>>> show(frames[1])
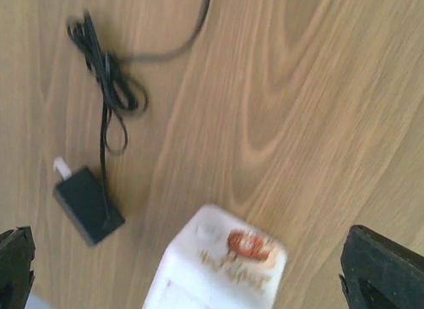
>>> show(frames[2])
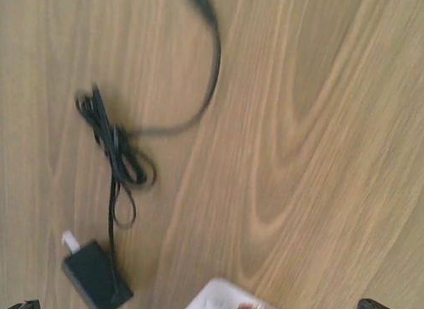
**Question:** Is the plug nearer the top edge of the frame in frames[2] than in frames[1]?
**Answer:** no

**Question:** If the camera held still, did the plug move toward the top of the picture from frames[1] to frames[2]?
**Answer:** no

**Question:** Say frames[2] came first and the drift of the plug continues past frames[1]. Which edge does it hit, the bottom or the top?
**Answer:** the top

